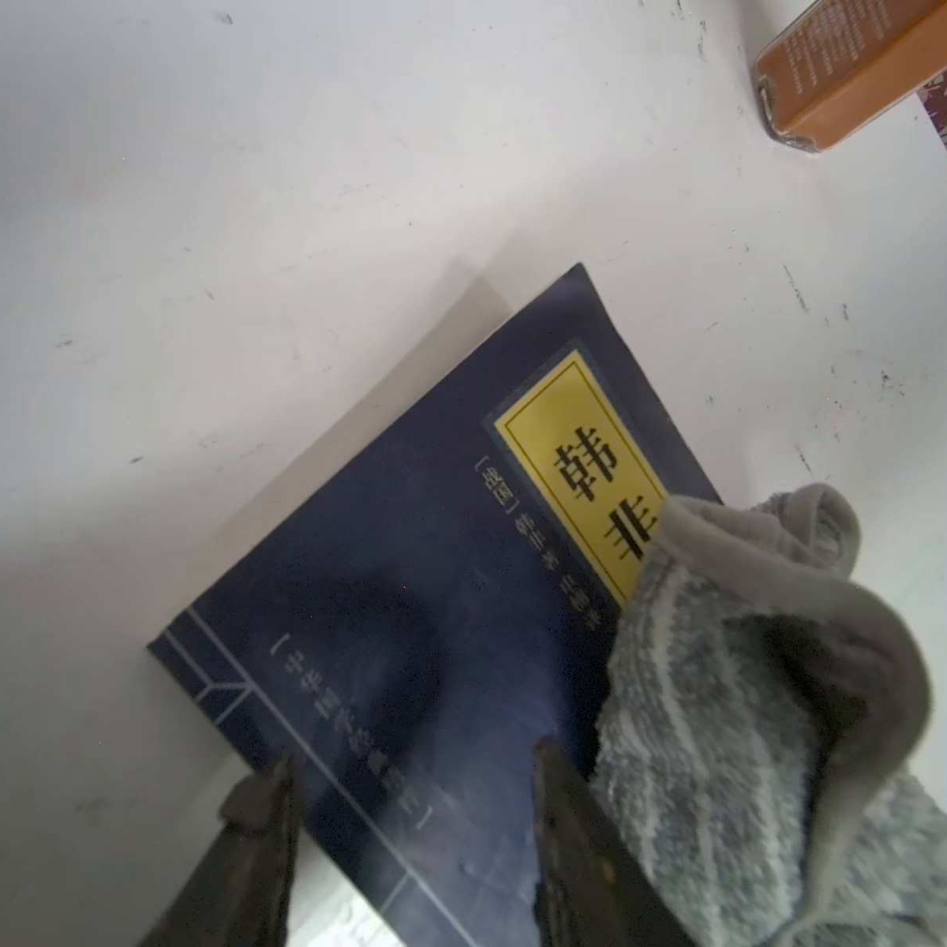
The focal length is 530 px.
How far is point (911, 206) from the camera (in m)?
0.297
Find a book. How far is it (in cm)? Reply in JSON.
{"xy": [394, 591], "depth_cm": 11.8}
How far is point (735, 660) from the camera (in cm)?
10.1
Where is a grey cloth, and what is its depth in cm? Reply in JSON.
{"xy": [746, 697], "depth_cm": 10.0}
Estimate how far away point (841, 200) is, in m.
0.265
